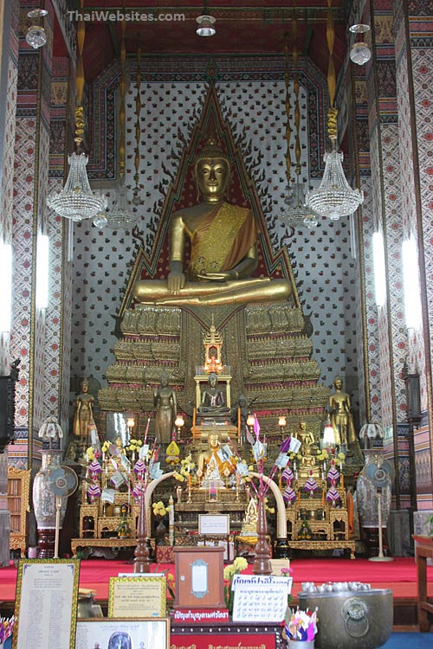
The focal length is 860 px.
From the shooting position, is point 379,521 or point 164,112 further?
point 164,112

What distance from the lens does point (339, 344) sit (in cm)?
1292

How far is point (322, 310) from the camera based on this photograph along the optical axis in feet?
42.8

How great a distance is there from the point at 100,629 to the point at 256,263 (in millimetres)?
10006

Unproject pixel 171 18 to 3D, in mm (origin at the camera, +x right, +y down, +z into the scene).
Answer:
(-642, -4323, 12211)

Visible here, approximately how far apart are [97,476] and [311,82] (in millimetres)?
7740

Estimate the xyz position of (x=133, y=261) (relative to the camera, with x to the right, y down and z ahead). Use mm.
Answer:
(-1272, -966, 13305)

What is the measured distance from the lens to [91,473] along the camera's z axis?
9.26 metres

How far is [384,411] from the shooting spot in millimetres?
10234

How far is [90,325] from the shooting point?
42.6 ft

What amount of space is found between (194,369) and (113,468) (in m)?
2.72

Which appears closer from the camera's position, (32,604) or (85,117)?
(32,604)

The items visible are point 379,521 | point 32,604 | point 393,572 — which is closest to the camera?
point 32,604

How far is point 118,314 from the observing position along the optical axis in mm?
12953

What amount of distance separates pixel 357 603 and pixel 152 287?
28.9 feet

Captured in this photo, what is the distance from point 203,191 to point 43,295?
3770mm

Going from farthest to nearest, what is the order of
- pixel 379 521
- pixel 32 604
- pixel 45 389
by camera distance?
pixel 45 389 → pixel 379 521 → pixel 32 604

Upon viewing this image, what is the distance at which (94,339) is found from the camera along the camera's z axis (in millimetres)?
12953

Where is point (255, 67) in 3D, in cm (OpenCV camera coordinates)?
(64, -417, 1405)

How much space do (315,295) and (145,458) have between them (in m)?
5.02

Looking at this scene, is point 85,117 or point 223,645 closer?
point 223,645

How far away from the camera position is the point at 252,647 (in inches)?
137

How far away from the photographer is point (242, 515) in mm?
8625
